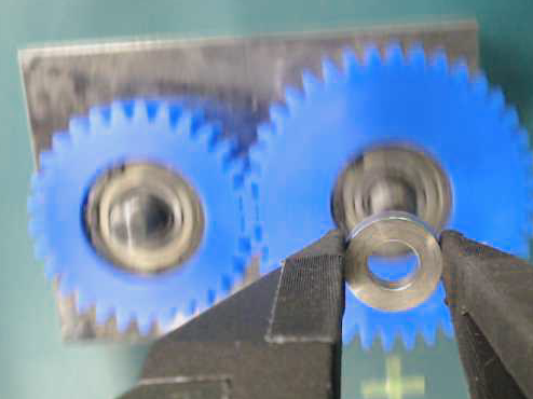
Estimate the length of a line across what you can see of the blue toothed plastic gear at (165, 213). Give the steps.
Actual size ≈ 6.2 cm
Endpoints: (29, 227), (244, 206)
Size in pixels = √((244 - 29)² + (227 - 206)²) = 216 px
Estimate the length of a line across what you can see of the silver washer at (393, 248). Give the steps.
Actual size ≈ 2.4 cm
Endpoints: (393, 211), (393, 311)
Size in pixels = 311 - 211 = 100 px
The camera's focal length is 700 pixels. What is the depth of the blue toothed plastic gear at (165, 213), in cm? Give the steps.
Depth = focal length × actual size / size in pixels = 700 × 6.2 / 216 = 20.1 cm
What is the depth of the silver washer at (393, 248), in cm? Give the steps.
Depth = focal length × actual size / size in pixels = 700 × 2.4 / 100 = 16.8 cm
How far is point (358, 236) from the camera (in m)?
0.164
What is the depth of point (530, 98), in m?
0.259
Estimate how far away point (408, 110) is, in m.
0.194
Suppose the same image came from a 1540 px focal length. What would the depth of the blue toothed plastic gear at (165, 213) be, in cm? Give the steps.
Depth = focal length × actual size / size in pixels = 1540 × 6.2 / 216 = 44.2 cm
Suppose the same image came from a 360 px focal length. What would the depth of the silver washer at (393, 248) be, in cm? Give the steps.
Depth = focal length × actual size / size in pixels = 360 × 2.4 / 100 = 8.6 cm
